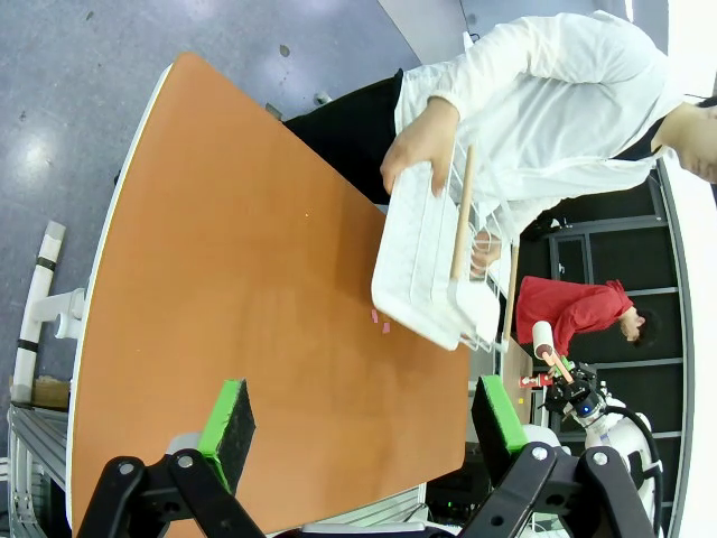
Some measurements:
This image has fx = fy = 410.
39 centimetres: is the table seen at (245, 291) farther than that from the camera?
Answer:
Yes.
